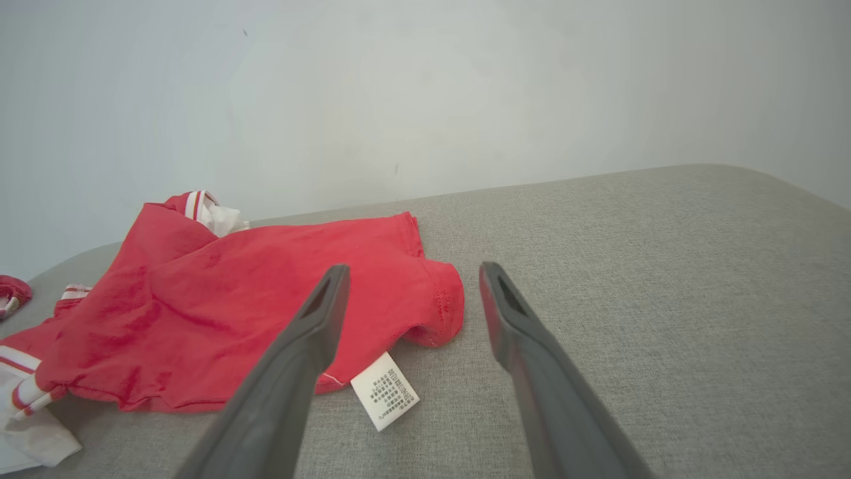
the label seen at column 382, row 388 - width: 2.6cm.
